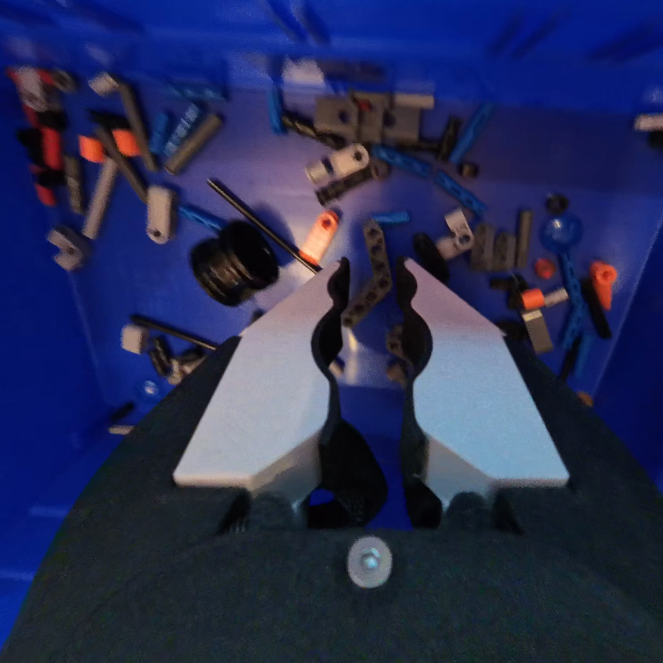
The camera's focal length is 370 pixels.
> So is the orange connector at (323,237) further from the camera than 30 cm, would you say?
No.
> So is the thin black rod at (260,225) further from the camera than 10 cm, would you say?
Yes.
> So is the black ribbed wheel at (233,263) further from the camera than 9 cm, would you say?
Yes.
> So is the surface at (656,30) further from the camera than 2.8 cm, would you say?
Yes.
> So is the surface at (115,258) further from the camera than 11 cm, would you say?
Yes.
> So is the surface at (580,453) further from the camera than 2.8 cm, would you say?
Yes.
